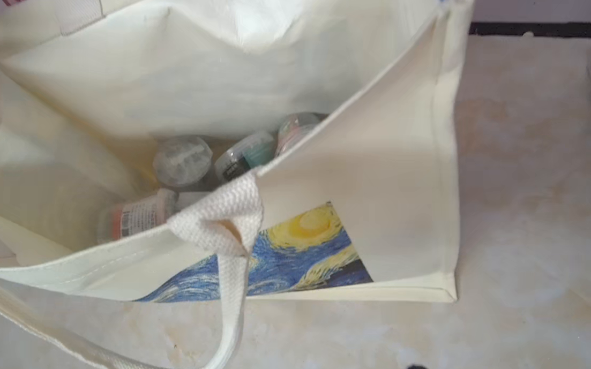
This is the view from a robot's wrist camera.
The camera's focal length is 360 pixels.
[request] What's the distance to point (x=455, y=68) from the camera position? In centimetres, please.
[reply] 14.3
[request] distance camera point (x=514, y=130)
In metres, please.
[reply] 0.423
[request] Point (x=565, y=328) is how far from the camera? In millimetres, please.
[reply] 333
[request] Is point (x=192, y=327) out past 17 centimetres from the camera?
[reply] yes
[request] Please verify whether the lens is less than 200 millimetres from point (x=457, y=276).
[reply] no
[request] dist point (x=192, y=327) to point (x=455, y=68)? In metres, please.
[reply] 0.392
